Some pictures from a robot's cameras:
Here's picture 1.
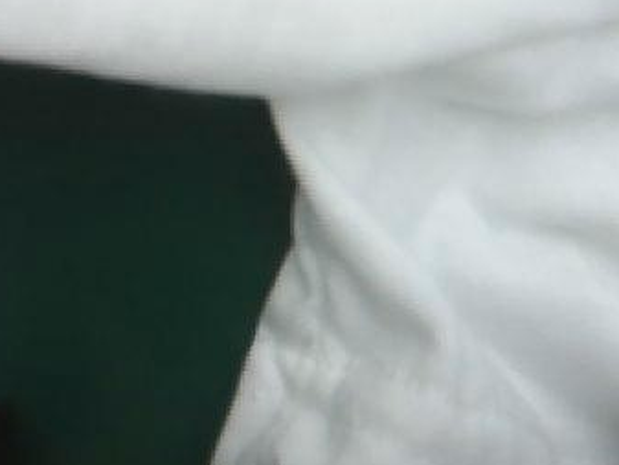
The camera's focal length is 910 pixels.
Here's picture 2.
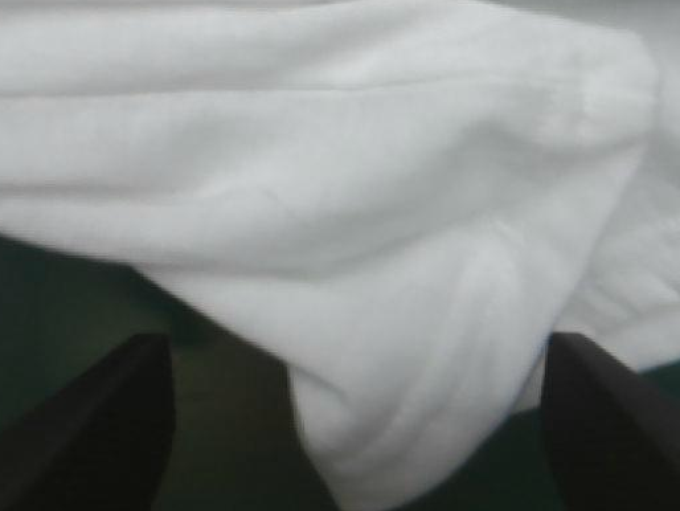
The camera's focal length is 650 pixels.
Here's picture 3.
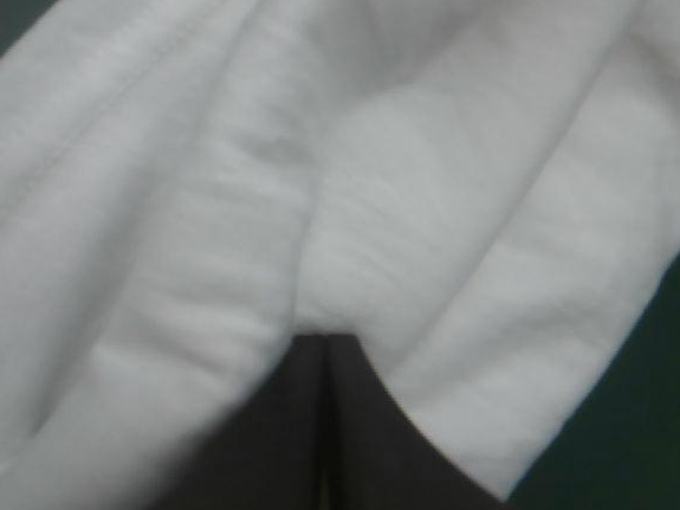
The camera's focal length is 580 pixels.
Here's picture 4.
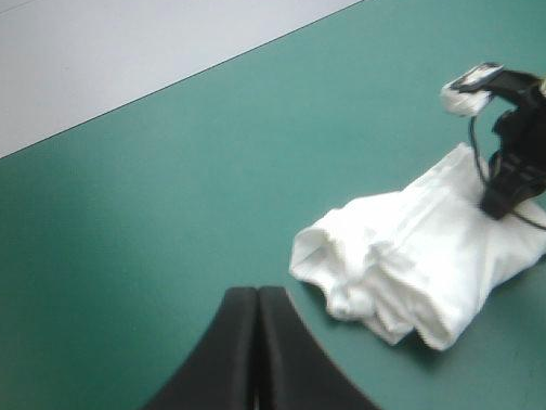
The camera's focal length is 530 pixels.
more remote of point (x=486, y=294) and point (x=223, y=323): point (x=486, y=294)
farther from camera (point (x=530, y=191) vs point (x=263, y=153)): point (x=263, y=153)
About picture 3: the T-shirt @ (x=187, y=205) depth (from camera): 104 mm
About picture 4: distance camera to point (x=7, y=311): 556 mm
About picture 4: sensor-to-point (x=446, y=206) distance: 550 mm
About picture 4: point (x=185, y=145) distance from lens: 659 mm
